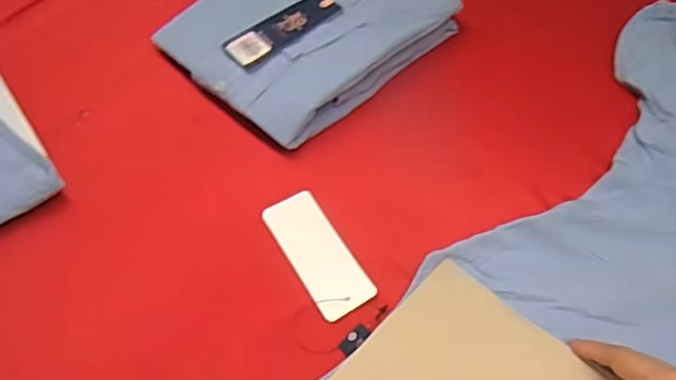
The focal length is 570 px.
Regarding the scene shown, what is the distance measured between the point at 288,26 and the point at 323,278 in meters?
0.264

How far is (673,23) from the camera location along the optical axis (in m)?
0.591

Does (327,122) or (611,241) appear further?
(327,122)

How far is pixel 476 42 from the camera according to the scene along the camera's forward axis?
613 mm

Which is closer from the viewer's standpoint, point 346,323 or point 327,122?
point 346,323

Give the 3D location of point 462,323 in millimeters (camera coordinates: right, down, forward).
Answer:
(96, 103, 424)

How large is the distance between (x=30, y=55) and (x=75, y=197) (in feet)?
0.615

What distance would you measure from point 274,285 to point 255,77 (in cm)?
20.7

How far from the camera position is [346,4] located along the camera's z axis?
1.944 feet

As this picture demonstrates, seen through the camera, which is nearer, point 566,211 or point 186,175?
point 566,211

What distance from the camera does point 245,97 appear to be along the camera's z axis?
54.6 centimetres

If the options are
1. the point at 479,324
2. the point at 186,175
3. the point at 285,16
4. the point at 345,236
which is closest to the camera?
the point at 479,324

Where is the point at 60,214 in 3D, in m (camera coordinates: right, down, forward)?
(-0.245, 0.023, 0.515)

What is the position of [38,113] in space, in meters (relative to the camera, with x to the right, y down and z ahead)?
(-0.279, -0.070, 0.551)

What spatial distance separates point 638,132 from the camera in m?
0.520

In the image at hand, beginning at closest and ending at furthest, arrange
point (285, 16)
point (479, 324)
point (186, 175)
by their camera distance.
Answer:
point (479, 324) → point (186, 175) → point (285, 16)

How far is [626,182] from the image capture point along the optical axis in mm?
482

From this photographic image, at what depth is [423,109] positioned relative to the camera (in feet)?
1.875

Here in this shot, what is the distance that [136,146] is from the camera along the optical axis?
53.7 cm

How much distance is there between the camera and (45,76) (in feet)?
1.929

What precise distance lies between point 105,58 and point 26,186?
172 millimetres

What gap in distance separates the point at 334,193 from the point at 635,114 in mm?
299

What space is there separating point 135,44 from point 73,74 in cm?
7.1
